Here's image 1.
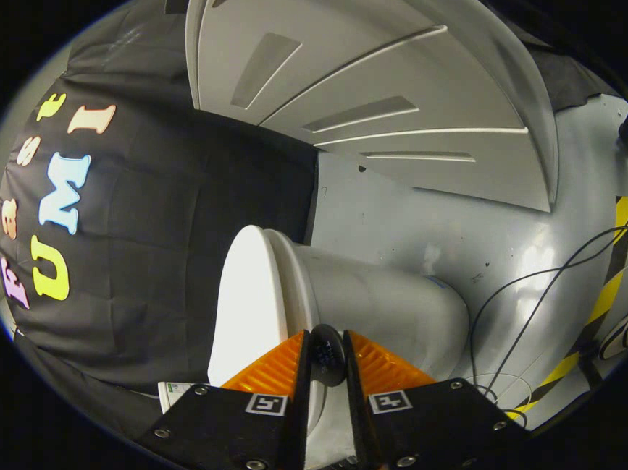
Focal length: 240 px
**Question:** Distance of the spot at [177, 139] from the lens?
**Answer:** 84.2 cm

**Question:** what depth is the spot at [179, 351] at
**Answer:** 87.0 cm

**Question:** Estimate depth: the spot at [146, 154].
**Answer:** 77.6 cm

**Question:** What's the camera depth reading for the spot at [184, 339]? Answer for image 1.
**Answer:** 88.9 cm

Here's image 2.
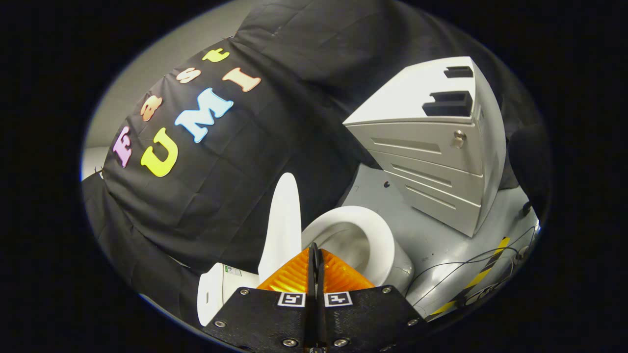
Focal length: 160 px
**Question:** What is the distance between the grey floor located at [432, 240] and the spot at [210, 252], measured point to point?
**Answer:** 131.6 cm

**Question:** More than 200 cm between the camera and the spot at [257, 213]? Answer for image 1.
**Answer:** no

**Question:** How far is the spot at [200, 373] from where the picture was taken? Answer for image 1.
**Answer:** 90.2 cm

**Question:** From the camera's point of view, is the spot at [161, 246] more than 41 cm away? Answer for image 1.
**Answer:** yes

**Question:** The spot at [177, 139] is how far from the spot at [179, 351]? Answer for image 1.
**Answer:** 111.2 cm

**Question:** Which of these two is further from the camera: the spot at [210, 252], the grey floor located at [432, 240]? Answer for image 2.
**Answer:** the spot at [210, 252]

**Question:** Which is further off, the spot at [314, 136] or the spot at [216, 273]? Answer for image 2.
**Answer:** the spot at [314, 136]

